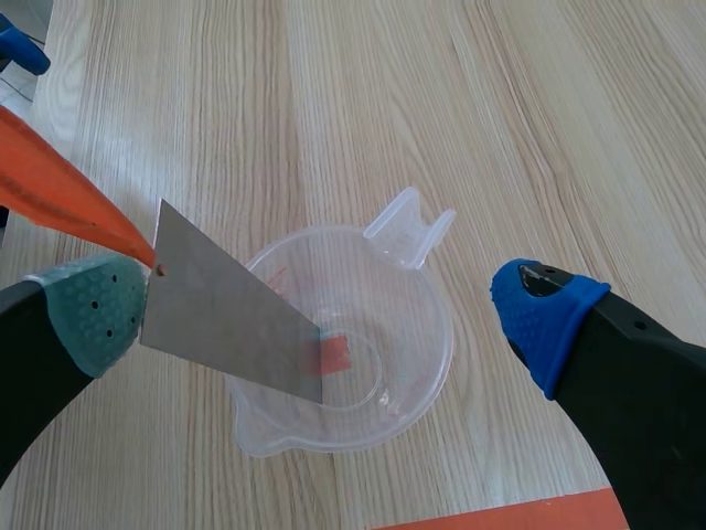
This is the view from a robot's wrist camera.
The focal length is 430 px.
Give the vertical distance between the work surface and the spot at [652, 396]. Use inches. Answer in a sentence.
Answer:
It's 7.5 inches up.
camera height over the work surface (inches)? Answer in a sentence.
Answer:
The camera is at 10.2 inches.
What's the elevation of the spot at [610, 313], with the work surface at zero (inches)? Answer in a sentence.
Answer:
Its height is 7.3 inches.
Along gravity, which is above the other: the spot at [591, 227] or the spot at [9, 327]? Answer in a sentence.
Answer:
The spot at [9, 327] is higher.
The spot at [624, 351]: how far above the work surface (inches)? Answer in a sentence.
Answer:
It's 7.4 inches up.
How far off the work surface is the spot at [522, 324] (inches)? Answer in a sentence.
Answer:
It's 6.4 inches up.
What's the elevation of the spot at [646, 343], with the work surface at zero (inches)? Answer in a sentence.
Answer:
Its height is 7.6 inches.
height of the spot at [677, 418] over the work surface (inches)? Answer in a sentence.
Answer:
It's 7.6 inches up.
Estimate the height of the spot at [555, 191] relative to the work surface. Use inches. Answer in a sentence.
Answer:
It's 0.0 inches up.
